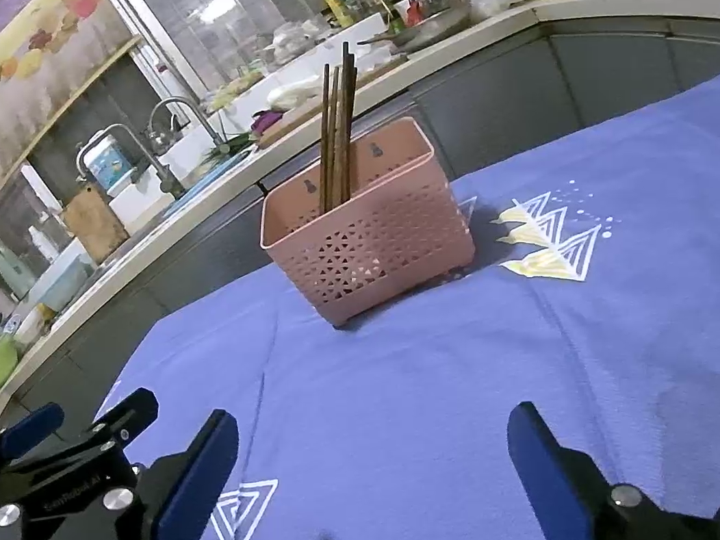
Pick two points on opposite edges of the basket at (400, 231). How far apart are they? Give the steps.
Physical size ≈ 15.3 cm
Opposite edges: (278, 264), (447, 184)
Apparent size = √((447 − 278)² + (264 − 184)²) = 187 px
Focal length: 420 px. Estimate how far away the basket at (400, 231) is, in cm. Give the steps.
Depth = focal length × physical size ÷ apparent size = 420 × 15.3 ÷ 187 = 34.4 cm
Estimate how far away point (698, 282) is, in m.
0.215
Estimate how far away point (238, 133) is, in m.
1.211
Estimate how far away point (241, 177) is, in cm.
82.5
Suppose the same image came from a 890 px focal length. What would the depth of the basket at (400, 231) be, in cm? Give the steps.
Depth = focal length × physical size ÷ apparent size = 890 × 15.3 ÷ 187 = 72.8 cm
